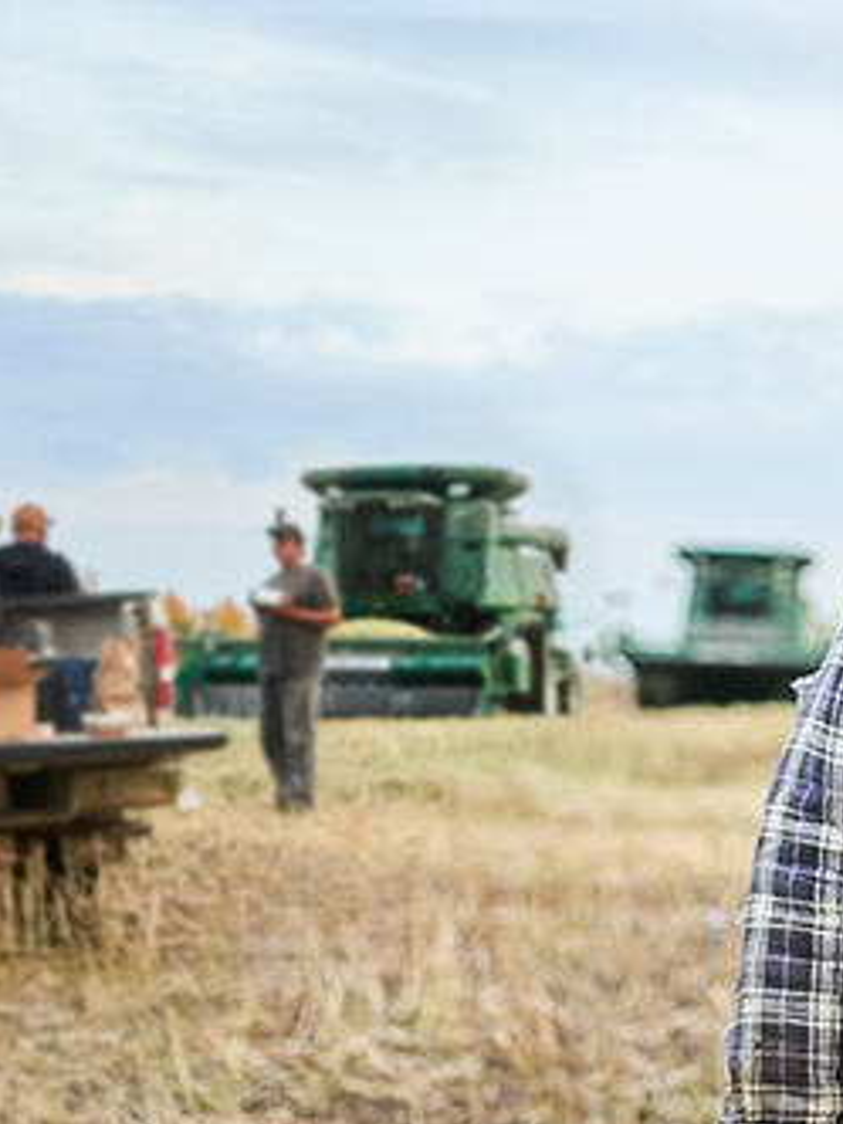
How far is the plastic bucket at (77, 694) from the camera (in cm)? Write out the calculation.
Edges: (75, 657), (69, 729)
True size ≈ 27.9 cm
Size in pixels = √((75 - 69)² + (729 - 657)²) = 72 px
Focal length ≈ 2160 px
Distance from the camera = focal length × true size / size in pixels = 2160 × 27.9 / 72 = 837.0 cm
